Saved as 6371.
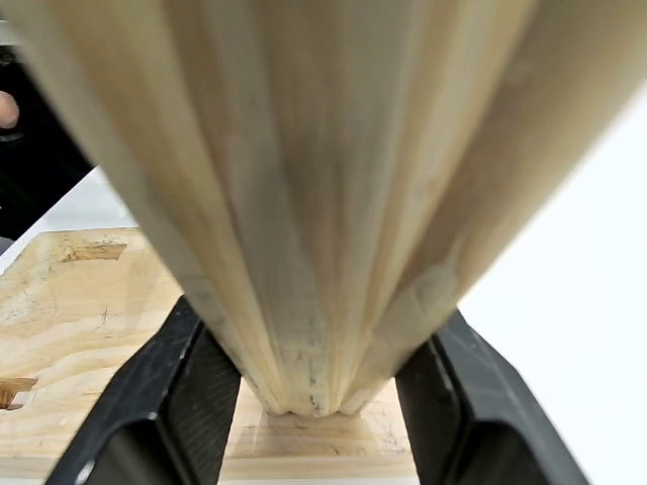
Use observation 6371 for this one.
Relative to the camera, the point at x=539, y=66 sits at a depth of 0.108 meters.
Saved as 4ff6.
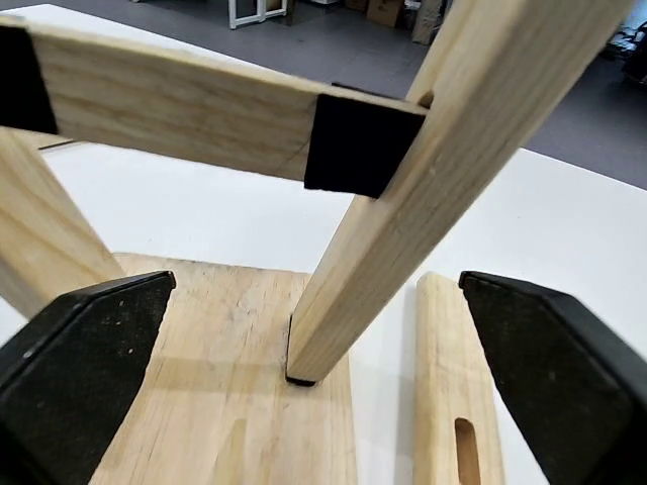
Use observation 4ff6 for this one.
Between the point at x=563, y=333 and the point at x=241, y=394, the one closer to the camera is the point at x=563, y=333.
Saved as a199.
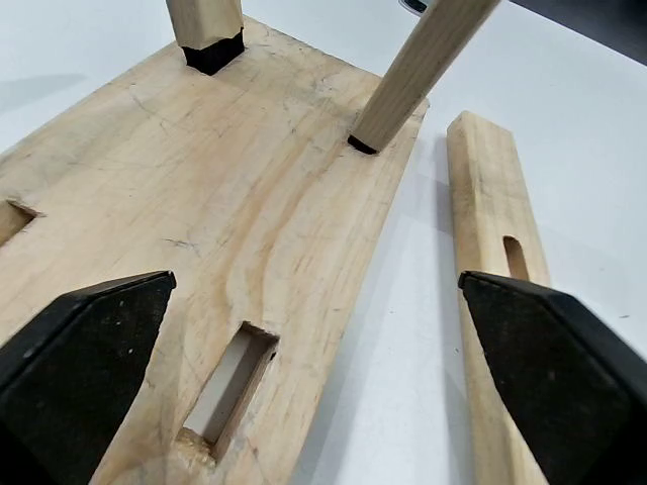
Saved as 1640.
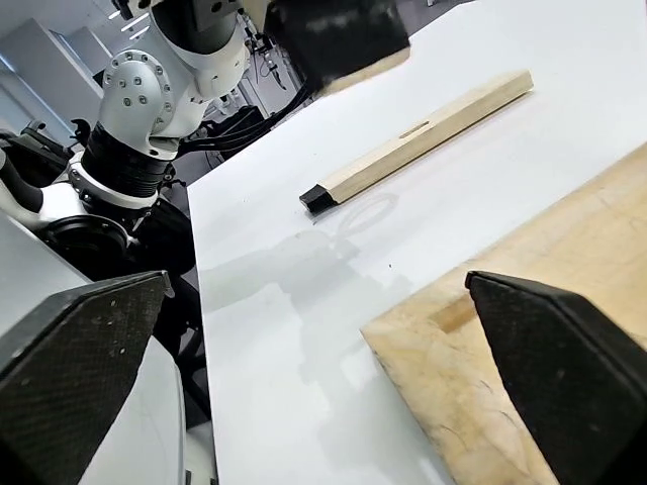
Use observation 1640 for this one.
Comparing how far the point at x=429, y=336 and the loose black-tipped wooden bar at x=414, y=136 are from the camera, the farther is the loose black-tipped wooden bar at x=414, y=136.
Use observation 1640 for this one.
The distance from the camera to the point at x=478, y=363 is 0.123 meters.
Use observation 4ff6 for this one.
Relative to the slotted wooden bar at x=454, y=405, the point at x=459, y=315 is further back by 0.042 meters.
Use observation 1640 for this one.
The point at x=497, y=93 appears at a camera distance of 0.282 meters.
